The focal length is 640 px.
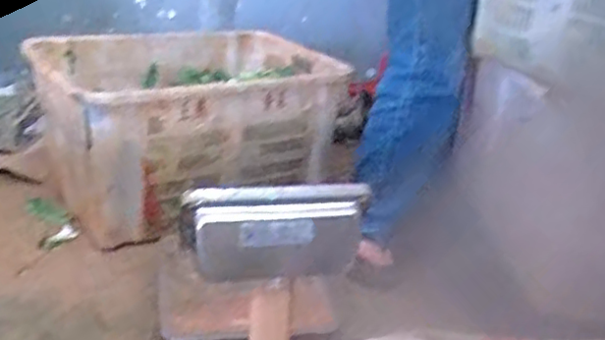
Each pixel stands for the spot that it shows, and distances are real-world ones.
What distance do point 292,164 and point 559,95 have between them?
66.1cm

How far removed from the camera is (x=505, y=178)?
4.047ft

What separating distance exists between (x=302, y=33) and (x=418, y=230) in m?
1.009

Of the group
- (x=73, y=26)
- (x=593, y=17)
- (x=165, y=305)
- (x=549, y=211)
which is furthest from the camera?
(x=73, y=26)

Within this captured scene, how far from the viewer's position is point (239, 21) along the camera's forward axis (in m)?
2.137

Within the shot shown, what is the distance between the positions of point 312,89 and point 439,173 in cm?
33.0

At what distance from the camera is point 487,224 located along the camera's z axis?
1330 millimetres

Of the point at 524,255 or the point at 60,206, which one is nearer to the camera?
the point at 524,255

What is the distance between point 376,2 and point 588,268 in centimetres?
114.7

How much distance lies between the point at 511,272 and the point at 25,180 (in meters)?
1.152

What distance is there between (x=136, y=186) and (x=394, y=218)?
556mm

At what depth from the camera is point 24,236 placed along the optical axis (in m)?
1.365

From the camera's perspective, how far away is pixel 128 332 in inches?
45.20

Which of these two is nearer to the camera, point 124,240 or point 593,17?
point 593,17

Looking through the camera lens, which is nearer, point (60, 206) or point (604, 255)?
point (604, 255)

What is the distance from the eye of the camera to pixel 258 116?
1.409m

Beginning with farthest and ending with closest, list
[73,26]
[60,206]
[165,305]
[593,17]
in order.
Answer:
[73,26], [60,206], [165,305], [593,17]

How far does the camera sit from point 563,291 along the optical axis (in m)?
1.286

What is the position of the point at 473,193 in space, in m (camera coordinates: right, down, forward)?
(0.344, 0.046, 1.296)

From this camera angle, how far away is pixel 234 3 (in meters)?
2.101

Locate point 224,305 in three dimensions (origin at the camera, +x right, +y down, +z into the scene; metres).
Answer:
(-0.133, 0.231, 1.102)

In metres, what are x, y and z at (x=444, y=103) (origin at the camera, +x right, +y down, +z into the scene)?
(0.276, -0.129, 1.253)

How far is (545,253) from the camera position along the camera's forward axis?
1280 millimetres
